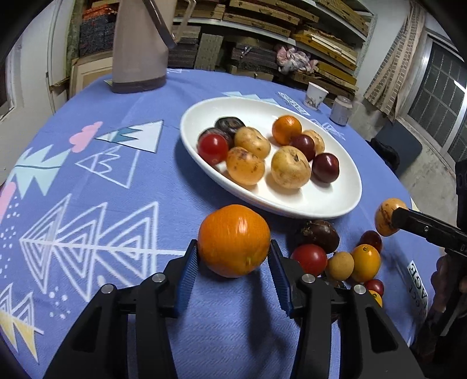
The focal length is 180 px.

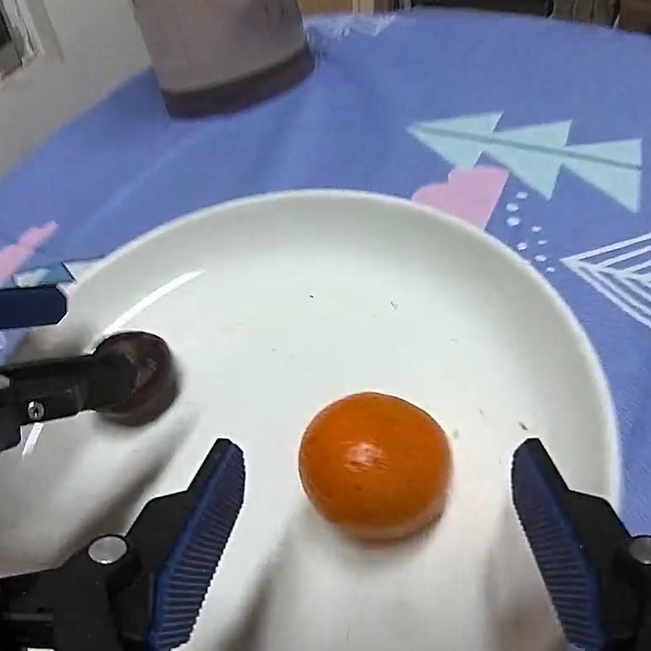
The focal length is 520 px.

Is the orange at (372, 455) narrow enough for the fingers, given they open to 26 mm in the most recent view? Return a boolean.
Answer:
False
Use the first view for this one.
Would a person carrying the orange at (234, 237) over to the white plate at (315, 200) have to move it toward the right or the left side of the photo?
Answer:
Right.
